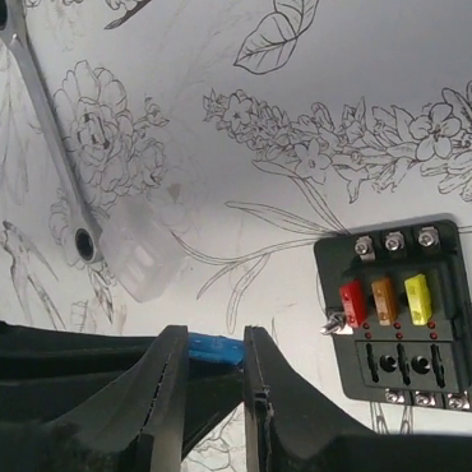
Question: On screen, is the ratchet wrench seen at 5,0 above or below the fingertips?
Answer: above

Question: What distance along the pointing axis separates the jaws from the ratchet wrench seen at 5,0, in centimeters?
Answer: approximately 34.3 cm

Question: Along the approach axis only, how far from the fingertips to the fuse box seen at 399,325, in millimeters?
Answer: approximately 41 mm

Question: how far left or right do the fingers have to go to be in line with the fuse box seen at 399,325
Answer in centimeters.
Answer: right by 8.3 cm

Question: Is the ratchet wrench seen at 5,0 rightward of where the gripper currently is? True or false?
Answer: false

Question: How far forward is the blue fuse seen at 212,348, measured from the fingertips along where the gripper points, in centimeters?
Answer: approximately 0.6 cm

